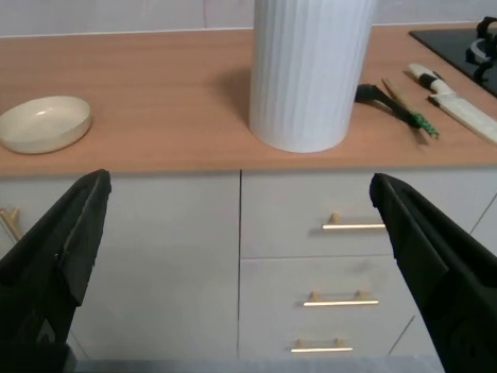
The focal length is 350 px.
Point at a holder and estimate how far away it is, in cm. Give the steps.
Location: (309, 69)
Edge pixels: (252, 72), (359, 77)
Size in the image = √((359 - 252)² + (77 - 72)²) = 107 px
Physical size ≈ 12.6 cm
Distance = focal length × physical size / size in the image = 350 × 12.6 / 107 = 41.2 cm
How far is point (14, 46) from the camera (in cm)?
74.7
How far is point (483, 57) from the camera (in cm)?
67.3
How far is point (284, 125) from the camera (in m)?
0.433
